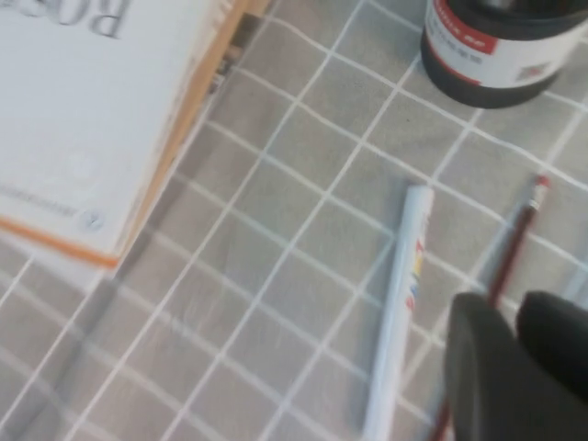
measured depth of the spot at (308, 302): 32.8 centimetres
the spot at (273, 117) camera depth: 35.1 centimetres
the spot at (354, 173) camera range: 33.6 centimetres
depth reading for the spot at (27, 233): 32.2 centimetres
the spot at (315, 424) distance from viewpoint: 31.5 centimetres
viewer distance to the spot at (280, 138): 34.8 centimetres
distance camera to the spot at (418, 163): 33.0 centimetres
